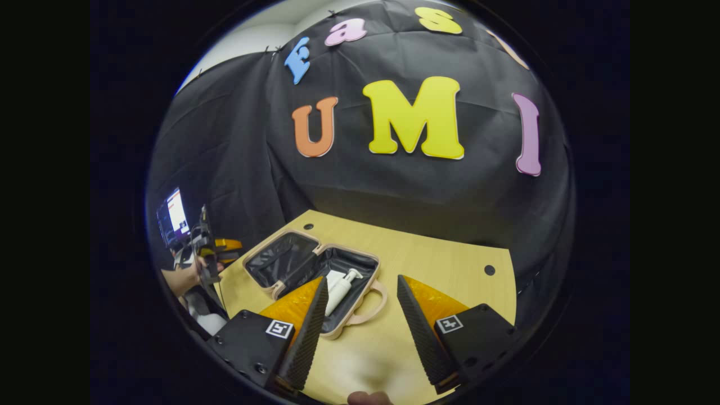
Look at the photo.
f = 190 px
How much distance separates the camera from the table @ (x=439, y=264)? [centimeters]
Looks like 58.1 centimeters.
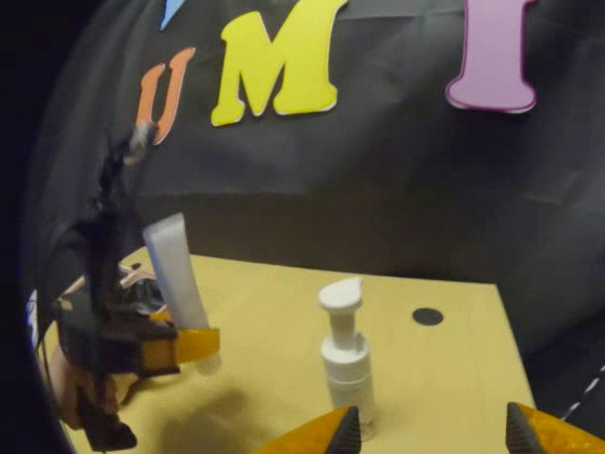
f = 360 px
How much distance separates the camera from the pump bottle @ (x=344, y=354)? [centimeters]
Looks like 28.8 centimeters.
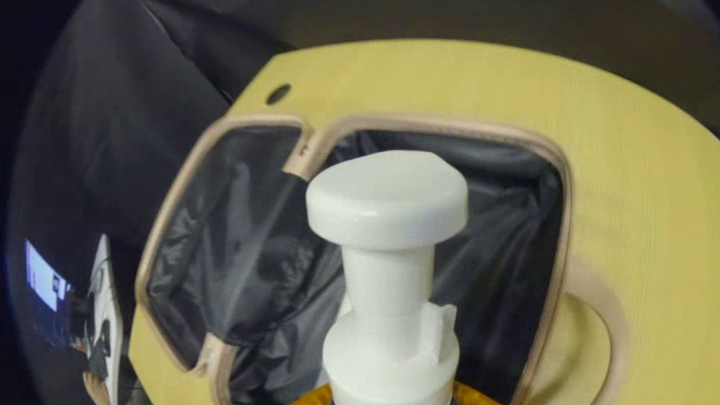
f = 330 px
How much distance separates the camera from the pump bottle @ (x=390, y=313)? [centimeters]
Looks like 7.5 centimeters.
